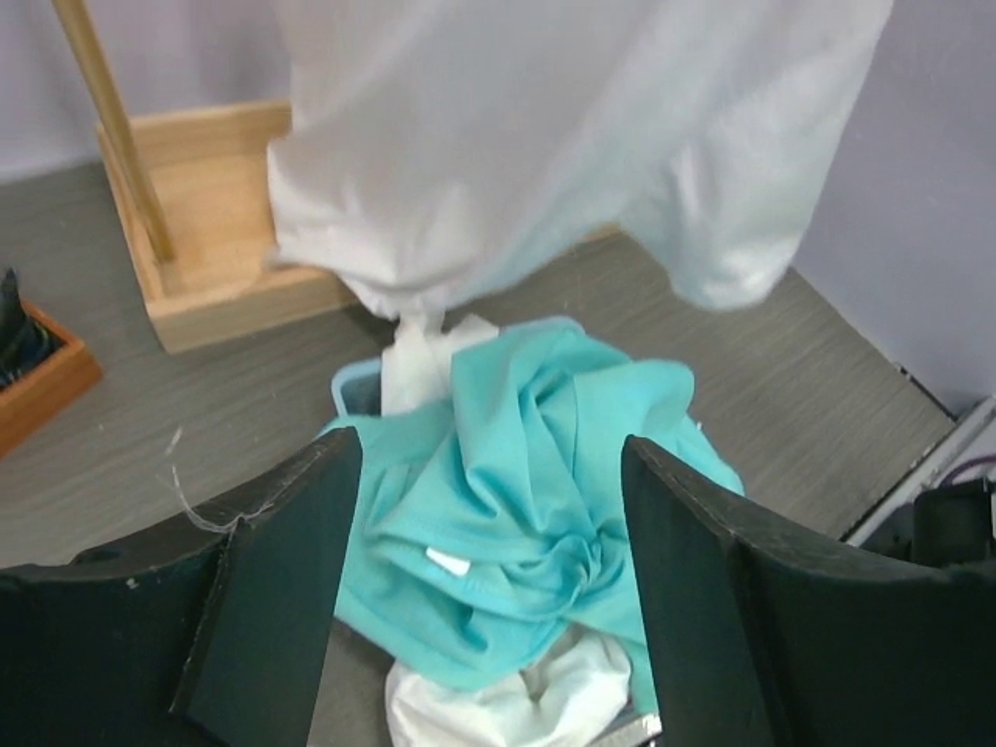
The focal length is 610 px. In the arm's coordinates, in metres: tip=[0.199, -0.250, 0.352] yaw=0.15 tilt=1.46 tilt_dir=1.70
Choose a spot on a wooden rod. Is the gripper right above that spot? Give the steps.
Wooden rod: pixel (112, 105)
Spot straight below the gripper: (414, 626)
Error right in the picture ≈ -0.238 m
Error up in the picture ≈ 0.310 m
Picture right, in the arm's axes = (cos(yaw), sin(yaw)) = (cos(0.15), sin(0.15)) = (0.989, 0.149)
Picture up, in the arm's axes = (-sin(yaw), cos(yaw)) = (-0.149, 0.989)
Move = error right × picture right + error up × picture up = -0.238 × (0.989, 0.149) + 0.310 × (-0.149, 0.989) = (-0.282, 0.271) m
Target = tip + move = (0.199, -0.250) + (-0.282, 0.271) = (-0.083, 0.021) m
Length of the move = √((-0.282)² + 0.271²) = 0.391 m
Lined up (within 0.02 m)? 0.391 ≥ 0.02, so no
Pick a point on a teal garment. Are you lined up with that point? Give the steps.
Teal garment: pixel (500, 478)
Spot straight below the gripper: (414, 626)
Error right in the picture ≈ 0.034 m
Error up in the picture ≈ 0.063 m
Picture right, in the arm's axes = (cos(yaw), sin(yaw)) = (cos(0.15), sin(0.15)) = (0.989, 0.149)
Picture up, in the arm's axes = (-sin(yaw), cos(yaw)) = (-0.149, 0.989)
Move = error right × picture right + error up × picture up = 0.034 × (0.989, 0.149) + 0.063 × (-0.149, 0.989) = (0.024, 0.067) m
Target = tip + move = (0.199, -0.250) + (0.024, 0.067) = (0.223, -0.183) m
Length of the move = √(0.024² + 0.067²) = 0.071 m
Lined up (within 0.02 m)? 0.071 ≥ 0.02, so no
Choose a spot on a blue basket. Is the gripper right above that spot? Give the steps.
Blue basket: pixel (358, 380)
Spot straight below the gripper: (414, 626)
Error right in the picture ≈ -0.053 m
Error up in the picture ≈ 0.174 m
Picture right, in the arm's axes = (cos(yaw), sin(yaw)) = (cos(0.15), sin(0.15)) = (0.989, 0.149)
Picture up, in the arm's axes = (-sin(yaw), cos(yaw)) = (-0.149, 0.989)
Move = error right × picture right + error up × picture up = -0.053 × (0.989, 0.149) + 0.174 × (-0.149, 0.989) = (-0.078, 0.164) m
Target = tip + move = (0.199, -0.250) + (-0.078, 0.164) = (0.121, -0.086) m
Length of the move = √((-0.078)² + 0.164²) = 0.182 m
Lined up (within 0.02 m)? 0.182 ≥ 0.02, so no
